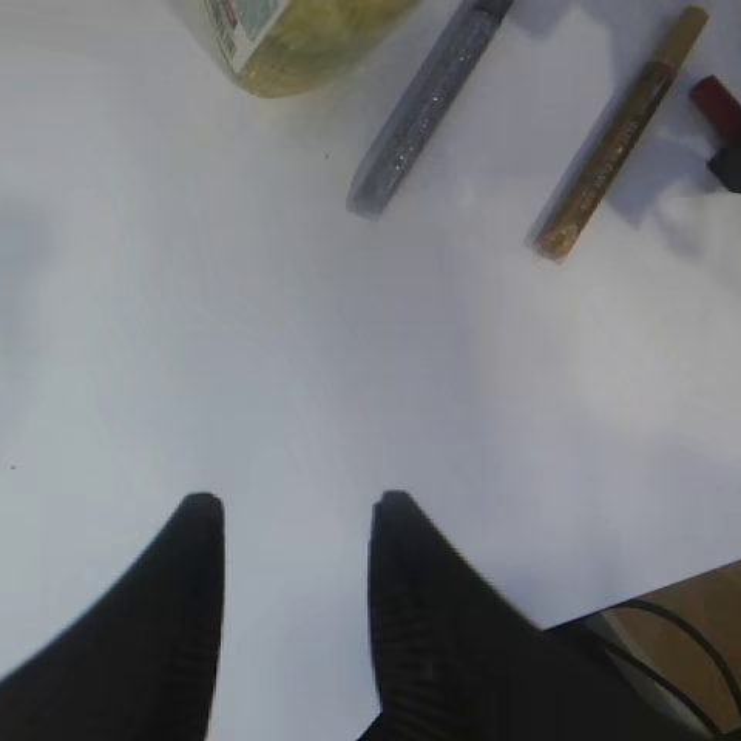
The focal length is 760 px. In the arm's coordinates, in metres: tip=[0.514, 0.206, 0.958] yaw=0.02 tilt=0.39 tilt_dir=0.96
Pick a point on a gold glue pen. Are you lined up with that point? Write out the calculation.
Gold glue pen: pixel (559, 235)
Where the gripper would land: (184, 397)
Error right in the picture ≈ 0.164 m
Error up in the picture ≈ 0.069 m
Picture right, in the arm's axes = (cos(yaw), sin(yaw)) = (cos(0.02), sin(0.02)) = (1.000, 0.020)
Picture up, in the arm's axes = (-sin(yaw), cos(yaw)) = (-0.020, 1.000)
Move = error right · picture right + error up · picture up = 0.164 · (1.000, 0.020) + 0.069 · (-0.020, 1.000) = (0.163, 0.072) m
Target = tip + move = (0.514, 0.206) + (0.163, 0.072) = (0.677, 0.278) m
Distance to move = √(0.163² + 0.072²) = 0.178 m
Lined up (within 0.02 m)? 0.178 ≥ 0.02, so no
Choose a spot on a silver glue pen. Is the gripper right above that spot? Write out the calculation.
Silver glue pen: pixel (395, 150)
Where the gripper would land: (184, 397)
Error right in the picture ≈ 0.087 m
Error up in the picture ≈ 0.101 m
Picture right, in the arm's axes = (cos(yaw), sin(yaw)) = (cos(0.02), sin(0.02)) = (1.000, 0.020)
Picture up, in the arm's axes = (-sin(yaw), cos(yaw)) = (-0.020, 1.000)
Move = error right · picture right + error up · picture up = 0.087 · (1.000, 0.020) + 0.101 · (-0.020, 1.000) = (0.085, 0.103) m
Target = tip + move = (0.514, 0.206) + (0.085, 0.103) = (0.599, 0.309) m
Distance to move = √(0.085² + 0.103²) = 0.134 m
Lined up (within 0.02 m)? 0.134 ≥ 0.02, so no
